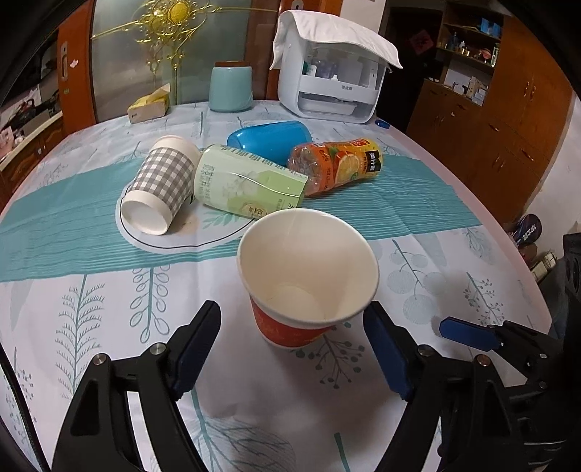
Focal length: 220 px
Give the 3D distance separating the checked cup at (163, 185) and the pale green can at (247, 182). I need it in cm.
7.6
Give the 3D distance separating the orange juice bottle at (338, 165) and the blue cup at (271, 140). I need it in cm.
9.0
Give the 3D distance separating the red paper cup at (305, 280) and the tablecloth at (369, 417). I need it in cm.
11.4
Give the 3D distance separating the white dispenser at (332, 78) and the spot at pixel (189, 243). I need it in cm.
49.5
